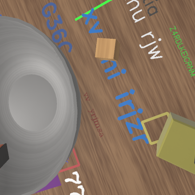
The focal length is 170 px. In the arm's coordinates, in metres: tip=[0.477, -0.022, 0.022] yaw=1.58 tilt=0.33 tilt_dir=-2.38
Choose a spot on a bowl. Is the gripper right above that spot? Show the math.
Bowl: at (22, 103)
Where the gripper would land: (131, 117)
Offset right in the image ≈ -0.146 m
Offset up in the image ≈ 0.011 m
Image right, in the arm's axes = (cos(yaw), sin(yaw)) = (cos(1.58), sin(1.58)) = (-0.009, 1.000)
Image up, in the arm's axes = (-sin(yaw), cos(yaw)) = (-1.000, -0.009)
Move = offset right * image right + offset up * image up = -0.146 * (-0.009, 1.000) + 0.011 * (-1.000, -0.009) = (-0.010, -0.146) m
Target = tip + move = (0.477, -0.022) + (-0.010, -0.146) = (0.467, -0.168) m
Length of the move = sqrt((-0.010)^2 + (-0.146)^2) = 0.146 m
Lined up (within 0.02 m)? 0.146 >= 0.02, so no
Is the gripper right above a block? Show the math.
Block: at (183, 142)
Where the gripper would land: (131, 117)
Offset right in the image ≈ 0.052 m
Offset up in the image ≈ -0.011 m
Image right, in the arm's axes = (cos(yaw), sin(yaw)) = (cos(1.58), sin(1.58)) = (-0.009, 1.000)
Image up, in the arm's axes = (-sin(yaw), cos(yaw)) = (-1.000, -0.009)
Move = offset right * image right + offset up * image up = 0.052 * (-0.009, 1.000) + (-0.011) * (-1.000, -0.009) = (0.011, 0.052) m
Target = tip + move = (0.477, -0.022) + (0.011, 0.052) = (0.488, 0.030) m
Length of the move = sqrt(0.011^2 + 0.052^2) = 0.053 m
Lined up (within 0.02 m)? 0.053 >= 0.02, so no
